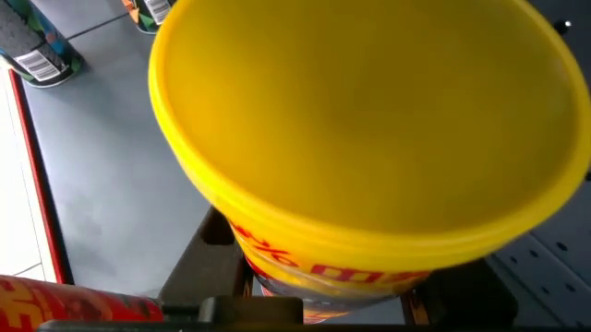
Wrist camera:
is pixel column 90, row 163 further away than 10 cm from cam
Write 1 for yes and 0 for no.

1

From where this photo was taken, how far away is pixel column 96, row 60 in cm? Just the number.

37.1

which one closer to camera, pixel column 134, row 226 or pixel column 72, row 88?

pixel column 134, row 226

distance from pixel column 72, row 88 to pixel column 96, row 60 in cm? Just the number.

4.8

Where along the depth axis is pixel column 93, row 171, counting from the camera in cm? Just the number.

29.2

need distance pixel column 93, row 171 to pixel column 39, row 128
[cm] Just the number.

9.6

